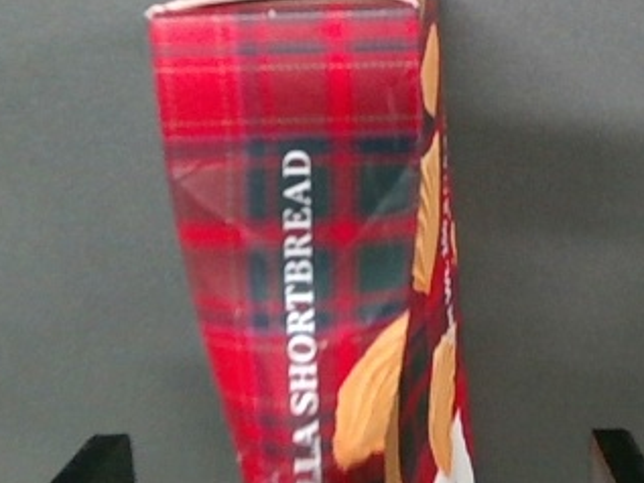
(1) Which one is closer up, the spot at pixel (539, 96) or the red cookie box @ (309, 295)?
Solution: The nearer one is the red cookie box @ (309, 295).
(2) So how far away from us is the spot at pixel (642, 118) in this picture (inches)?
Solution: The depth is 8.1 in.
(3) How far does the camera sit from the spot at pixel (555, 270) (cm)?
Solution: About 22.2 cm.
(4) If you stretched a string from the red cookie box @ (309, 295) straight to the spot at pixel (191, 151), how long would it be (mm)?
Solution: approx 25 mm
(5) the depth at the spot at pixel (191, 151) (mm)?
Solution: Approximately 107 mm.
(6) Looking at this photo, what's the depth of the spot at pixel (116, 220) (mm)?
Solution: Approximately 233 mm.
